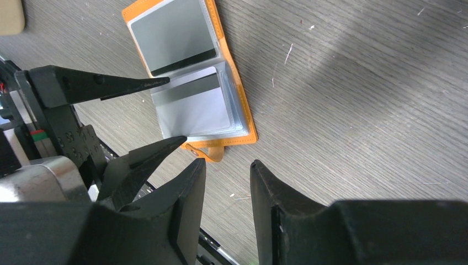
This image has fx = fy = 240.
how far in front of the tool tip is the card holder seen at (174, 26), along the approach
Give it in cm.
13.0 centimeters
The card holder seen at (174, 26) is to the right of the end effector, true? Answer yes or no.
No
